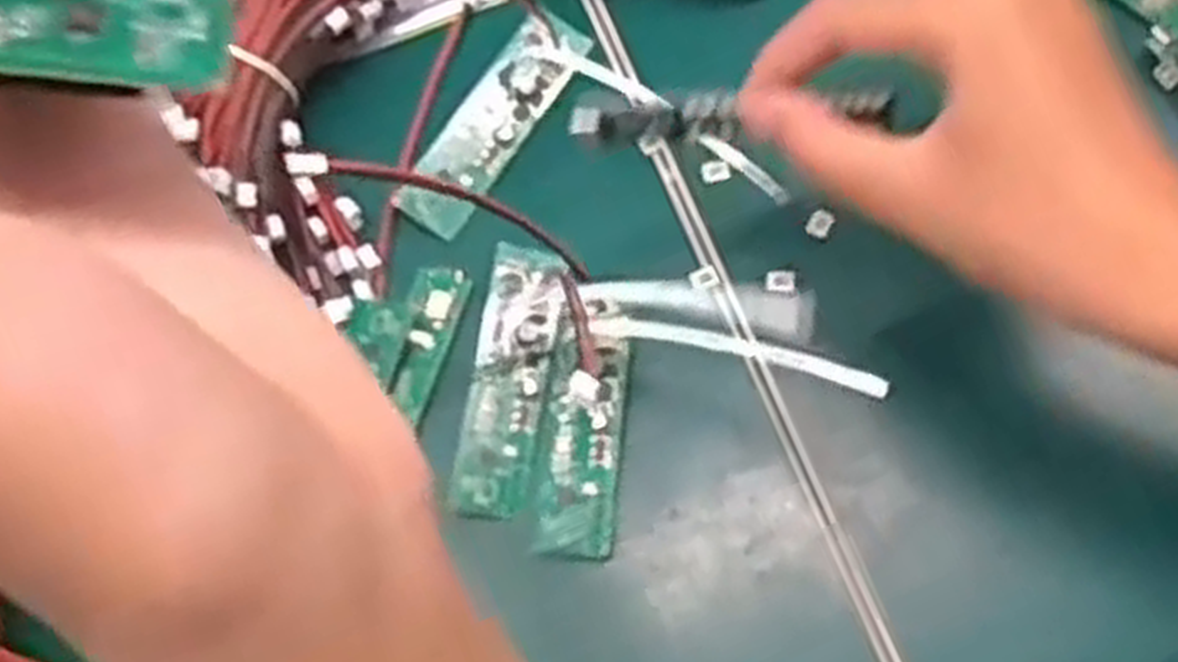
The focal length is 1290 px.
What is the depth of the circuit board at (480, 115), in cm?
42.2
